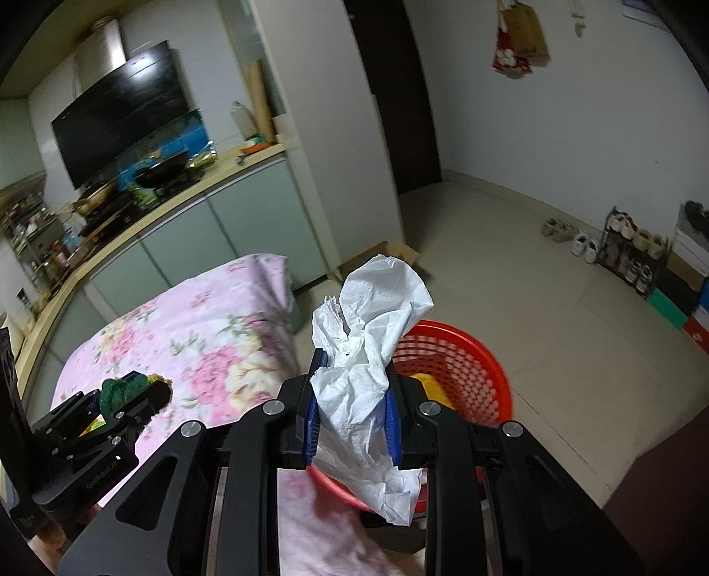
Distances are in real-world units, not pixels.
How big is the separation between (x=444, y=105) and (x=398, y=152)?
0.556 m

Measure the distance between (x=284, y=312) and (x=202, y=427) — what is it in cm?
37.4

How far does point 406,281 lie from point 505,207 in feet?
6.349

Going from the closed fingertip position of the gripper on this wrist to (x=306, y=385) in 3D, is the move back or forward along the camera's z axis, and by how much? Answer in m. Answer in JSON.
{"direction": "back", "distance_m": 0.040}

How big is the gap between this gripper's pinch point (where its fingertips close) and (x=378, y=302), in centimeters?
3.6

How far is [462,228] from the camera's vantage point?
1559 mm

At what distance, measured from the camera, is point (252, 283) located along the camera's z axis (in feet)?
1.390

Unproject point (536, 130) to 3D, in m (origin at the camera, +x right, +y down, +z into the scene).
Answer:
(1.125, -0.979, 1.154)

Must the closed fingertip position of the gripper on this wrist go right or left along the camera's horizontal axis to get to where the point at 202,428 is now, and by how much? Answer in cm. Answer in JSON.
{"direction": "left", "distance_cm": 4.4}

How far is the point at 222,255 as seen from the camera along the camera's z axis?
113.4 cm

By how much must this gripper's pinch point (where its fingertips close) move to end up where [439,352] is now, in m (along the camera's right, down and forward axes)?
(0.101, 0.036, 0.172)

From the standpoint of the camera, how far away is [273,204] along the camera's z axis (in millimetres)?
1131

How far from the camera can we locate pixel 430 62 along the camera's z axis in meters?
1.461

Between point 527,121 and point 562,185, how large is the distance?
0.454 meters

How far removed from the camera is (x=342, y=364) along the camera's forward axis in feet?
0.324

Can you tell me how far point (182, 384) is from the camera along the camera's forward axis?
0.942ft

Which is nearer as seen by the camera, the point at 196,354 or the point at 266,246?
the point at 196,354

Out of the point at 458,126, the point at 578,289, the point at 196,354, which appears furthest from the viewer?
the point at 458,126

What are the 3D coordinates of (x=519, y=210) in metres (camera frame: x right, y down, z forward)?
(1.154, -0.555, 1.570)

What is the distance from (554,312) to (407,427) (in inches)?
48.72

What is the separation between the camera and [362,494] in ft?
0.269

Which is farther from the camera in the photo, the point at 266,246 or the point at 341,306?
the point at 266,246

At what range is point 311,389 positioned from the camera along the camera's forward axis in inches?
3.46

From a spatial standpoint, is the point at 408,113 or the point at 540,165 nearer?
the point at 540,165

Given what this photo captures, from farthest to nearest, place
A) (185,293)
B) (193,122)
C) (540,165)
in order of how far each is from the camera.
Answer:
1. (540,165)
2. (193,122)
3. (185,293)

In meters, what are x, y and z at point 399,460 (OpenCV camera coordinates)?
(0.012, 0.044, 0.060)

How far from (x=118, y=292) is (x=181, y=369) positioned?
1072mm
